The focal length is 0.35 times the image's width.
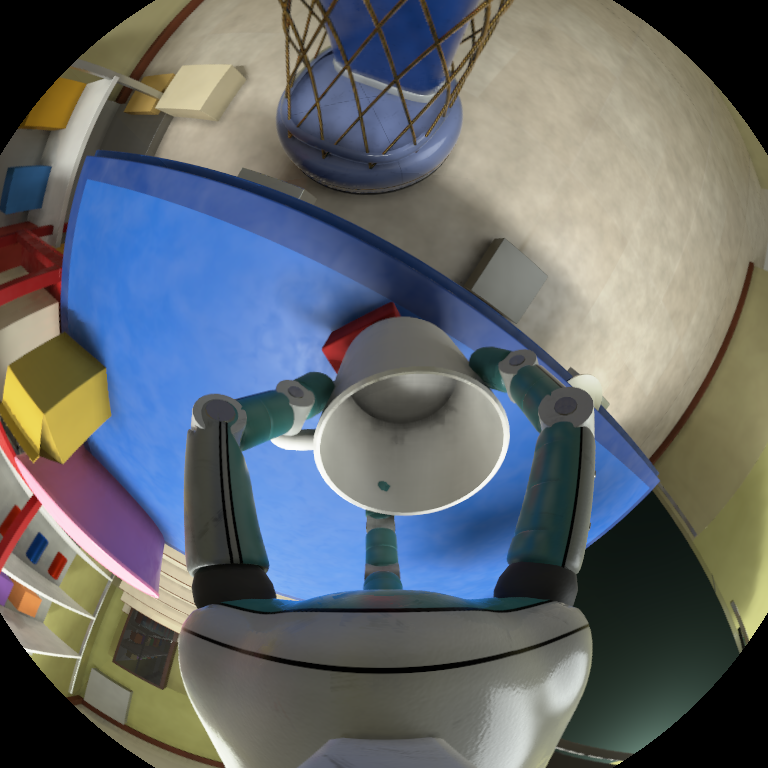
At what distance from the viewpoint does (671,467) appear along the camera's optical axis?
47.51 inches

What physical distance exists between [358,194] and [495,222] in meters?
0.49

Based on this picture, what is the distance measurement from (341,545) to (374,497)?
325 millimetres

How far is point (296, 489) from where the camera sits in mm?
319

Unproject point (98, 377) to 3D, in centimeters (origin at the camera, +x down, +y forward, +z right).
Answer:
(-0.9, 22.1, -39.4)

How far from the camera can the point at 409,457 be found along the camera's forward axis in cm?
17.9

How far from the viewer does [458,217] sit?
2.571 feet

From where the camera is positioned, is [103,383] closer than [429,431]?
No

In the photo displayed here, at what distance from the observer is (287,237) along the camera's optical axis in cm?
18.6

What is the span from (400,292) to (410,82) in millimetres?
700

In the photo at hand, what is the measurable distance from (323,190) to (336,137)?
0.799 ft

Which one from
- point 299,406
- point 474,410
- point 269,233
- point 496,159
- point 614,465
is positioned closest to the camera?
point 299,406

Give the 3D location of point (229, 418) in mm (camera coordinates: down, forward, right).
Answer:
(10, 69, -45)

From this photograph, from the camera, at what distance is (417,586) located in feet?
1.61

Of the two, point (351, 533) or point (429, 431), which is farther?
point (351, 533)

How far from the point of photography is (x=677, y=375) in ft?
3.50

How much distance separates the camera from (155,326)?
21.4 centimetres

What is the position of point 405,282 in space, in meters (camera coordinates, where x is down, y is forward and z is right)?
(-0.081, 0.205, 0.017)

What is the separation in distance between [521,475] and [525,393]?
292mm

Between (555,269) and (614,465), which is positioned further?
(555,269)

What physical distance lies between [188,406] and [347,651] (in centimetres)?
33.4

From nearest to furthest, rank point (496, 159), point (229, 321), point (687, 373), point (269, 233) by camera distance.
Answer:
point (269, 233), point (229, 321), point (496, 159), point (687, 373)

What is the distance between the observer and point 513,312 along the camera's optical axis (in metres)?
0.85
